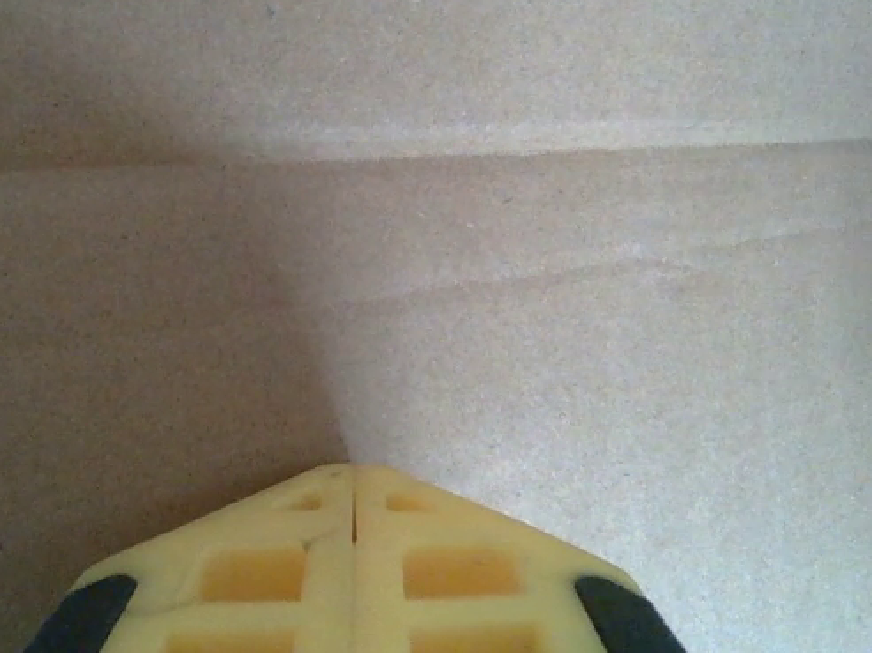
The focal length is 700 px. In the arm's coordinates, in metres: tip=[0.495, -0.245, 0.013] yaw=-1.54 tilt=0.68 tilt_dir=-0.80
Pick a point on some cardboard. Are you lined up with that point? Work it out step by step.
Cardboard: at (581, 282)
Spot straight below the gripper: (335, 494)
Offset right in the picture ≈ 0.047 m
Offset up in the picture ≈ 0.028 m
Picture right, in the arm's axes = (cos(yaw), sin(yaw)) = (cos(-1.54), sin(-1.54)) = (0.031, -1.000)
Picture up, in the arm's axes = (-sin(yaw), cos(yaw)) = (1.000, 0.031)
Move = offset right × picture right + offset up × picture up = 0.047 × (0.031, -1.000) + 0.028 × (1.000, 0.031) = (0.029, -0.046) m
Goal = tip + move = (0.495, -0.245) + (0.029, -0.046) = (0.524, -0.291) m
Length of the move = √(0.029² + (-0.046)²) = 0.054 m
Lined up (within 0.02 m)? 0.054 ≥ 0.02, so no
